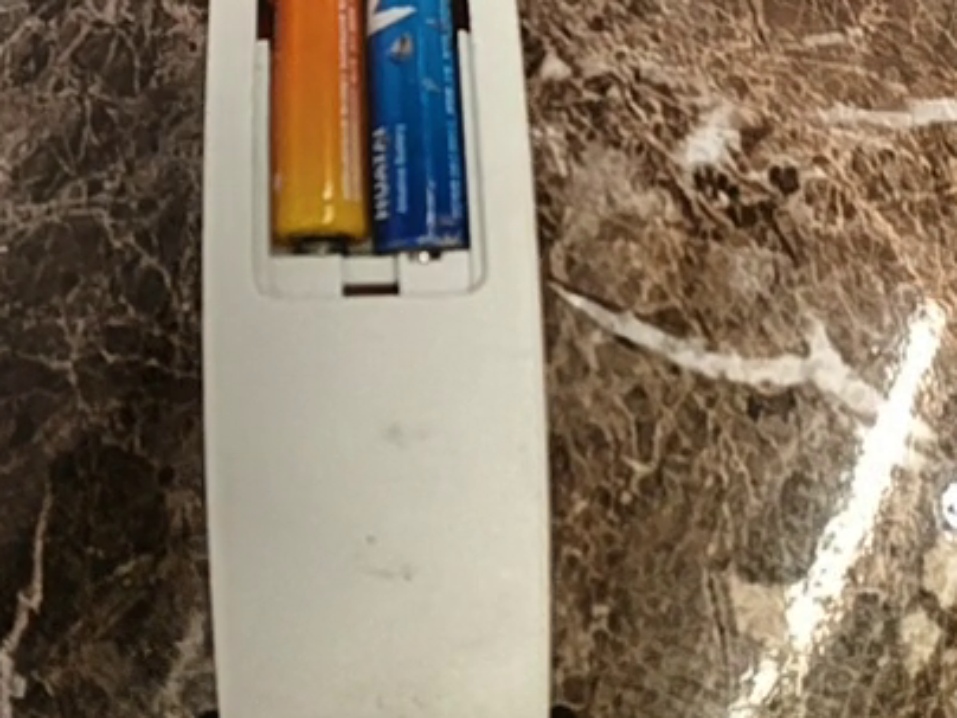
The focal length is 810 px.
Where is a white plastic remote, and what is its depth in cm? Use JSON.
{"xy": [380, 527], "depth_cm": 7.9}
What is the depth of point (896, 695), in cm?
10.5
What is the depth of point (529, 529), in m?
0.08
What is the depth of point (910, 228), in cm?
12.3
